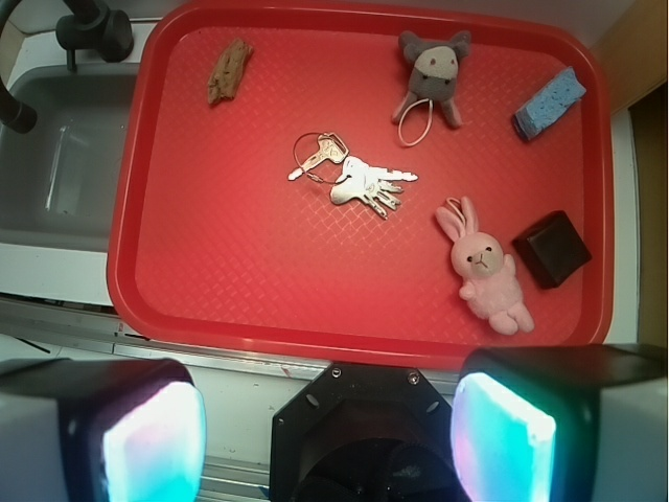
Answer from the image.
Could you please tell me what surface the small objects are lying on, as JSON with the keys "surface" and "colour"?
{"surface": "tray", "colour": "red"}
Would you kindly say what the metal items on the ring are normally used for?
They are keys, which are normally used for opening and closing locks.
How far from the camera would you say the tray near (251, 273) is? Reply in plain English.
The tray near (251, 273) sits about 28.9 cm away.
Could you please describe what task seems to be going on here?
A gripper seems to be positioned to pick up or sort the assorted small objects in front of it.
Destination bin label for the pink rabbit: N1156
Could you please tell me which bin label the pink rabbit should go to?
The pink rabbit should go to the bin labelled N1156.
